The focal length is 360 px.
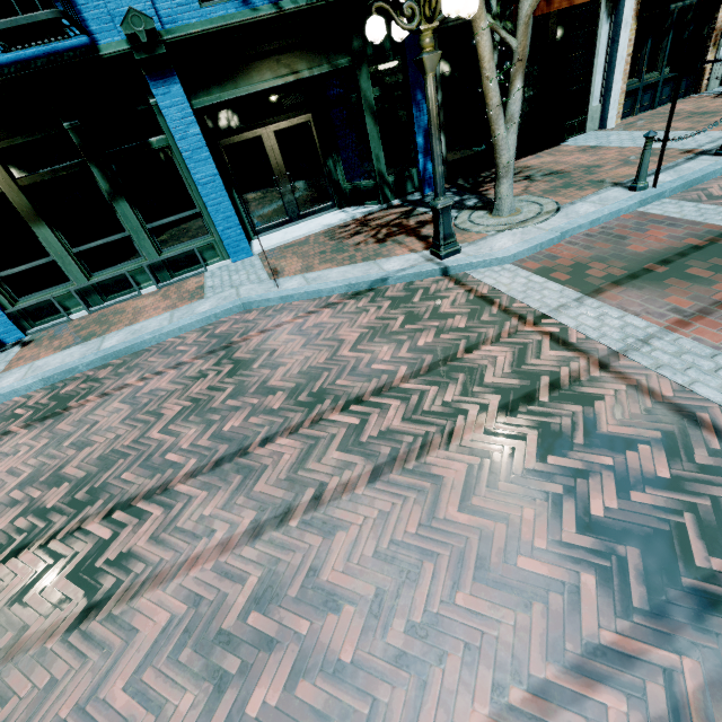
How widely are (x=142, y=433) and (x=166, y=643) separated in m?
2.51

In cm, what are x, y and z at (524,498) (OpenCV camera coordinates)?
(121, 102, 268)

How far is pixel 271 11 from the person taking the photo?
248 inches

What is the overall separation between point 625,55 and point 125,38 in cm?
1146

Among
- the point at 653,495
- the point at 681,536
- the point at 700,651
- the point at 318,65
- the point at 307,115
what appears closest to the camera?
the point at 700,651

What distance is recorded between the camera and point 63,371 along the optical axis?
19.4ft

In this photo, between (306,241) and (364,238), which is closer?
(364,238)

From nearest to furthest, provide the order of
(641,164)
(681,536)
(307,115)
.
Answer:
(681,536), (641,164), (307,115)

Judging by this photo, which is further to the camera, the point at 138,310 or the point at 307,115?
the point at 307,115

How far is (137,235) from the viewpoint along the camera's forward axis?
7.53 meters

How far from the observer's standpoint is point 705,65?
1045 cm

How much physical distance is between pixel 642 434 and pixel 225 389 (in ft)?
14.4

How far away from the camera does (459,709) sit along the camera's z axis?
1.89 m

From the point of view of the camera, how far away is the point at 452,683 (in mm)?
1972

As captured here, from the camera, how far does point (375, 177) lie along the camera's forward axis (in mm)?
8766

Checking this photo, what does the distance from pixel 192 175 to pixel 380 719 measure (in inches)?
333

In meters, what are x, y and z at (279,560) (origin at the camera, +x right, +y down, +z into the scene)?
(-0.62, 1.51, 2.74)

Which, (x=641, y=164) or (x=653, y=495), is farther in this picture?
(x=641, y=164)

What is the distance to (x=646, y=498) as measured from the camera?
2.48 metres

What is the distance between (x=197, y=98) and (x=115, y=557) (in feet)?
25.3

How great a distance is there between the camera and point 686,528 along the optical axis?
90.2 inches

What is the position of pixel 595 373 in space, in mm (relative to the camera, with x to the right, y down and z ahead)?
(2234, 124, 3445)

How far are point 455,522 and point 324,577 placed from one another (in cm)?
102
